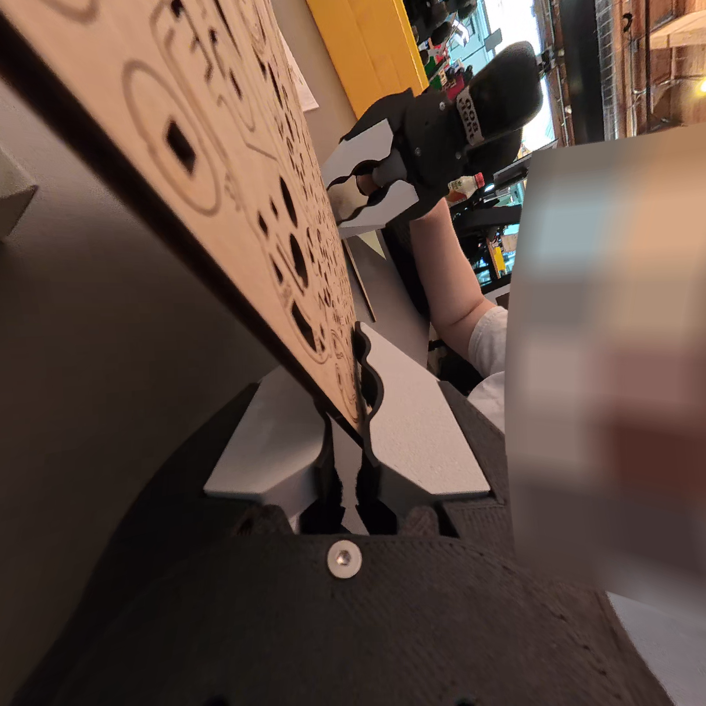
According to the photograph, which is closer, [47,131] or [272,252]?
[272,252]

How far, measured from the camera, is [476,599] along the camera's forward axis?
0.04 meters

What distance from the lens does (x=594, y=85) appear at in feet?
14.89

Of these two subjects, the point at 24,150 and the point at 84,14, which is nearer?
the point at 84,14

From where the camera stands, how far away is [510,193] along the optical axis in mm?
4541

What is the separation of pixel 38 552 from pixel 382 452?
0.350 ft

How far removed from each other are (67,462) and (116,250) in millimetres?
84

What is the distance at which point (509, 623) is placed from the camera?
0.04 metres

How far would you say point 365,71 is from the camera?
0.43 meters

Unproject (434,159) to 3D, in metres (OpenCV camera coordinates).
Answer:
(0.072, -0.172, 0.264)

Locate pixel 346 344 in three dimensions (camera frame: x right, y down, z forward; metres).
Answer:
(-0.002, -0.003, 0.109)

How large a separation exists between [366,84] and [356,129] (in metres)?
0.29

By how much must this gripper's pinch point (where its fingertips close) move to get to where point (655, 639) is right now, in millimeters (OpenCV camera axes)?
(222, 224, 64)

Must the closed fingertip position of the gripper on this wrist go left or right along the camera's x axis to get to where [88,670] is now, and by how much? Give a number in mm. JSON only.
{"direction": "left", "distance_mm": 35}

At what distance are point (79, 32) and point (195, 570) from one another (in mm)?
67

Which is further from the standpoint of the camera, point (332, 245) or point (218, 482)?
point (332, 245)

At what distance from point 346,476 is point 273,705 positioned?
18.9 centimetres

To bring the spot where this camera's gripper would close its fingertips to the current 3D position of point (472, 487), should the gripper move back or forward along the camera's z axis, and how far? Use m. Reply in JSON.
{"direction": "back", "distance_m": 0.088}

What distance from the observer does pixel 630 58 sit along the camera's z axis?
13.567 ft

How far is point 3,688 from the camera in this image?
77 mm

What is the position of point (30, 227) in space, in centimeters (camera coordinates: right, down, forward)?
(-11.3, -4.4, 10.4)

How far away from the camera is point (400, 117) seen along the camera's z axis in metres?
0.25

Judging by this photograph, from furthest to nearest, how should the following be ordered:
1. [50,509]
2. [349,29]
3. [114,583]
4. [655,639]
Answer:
[349,29], [655,639], [50,509], [114,583]

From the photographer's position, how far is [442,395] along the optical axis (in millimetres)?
90

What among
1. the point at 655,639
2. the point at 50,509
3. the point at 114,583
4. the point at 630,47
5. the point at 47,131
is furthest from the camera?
the point at 630,47

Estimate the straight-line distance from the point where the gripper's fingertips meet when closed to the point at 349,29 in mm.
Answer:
496

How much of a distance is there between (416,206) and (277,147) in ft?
0.76
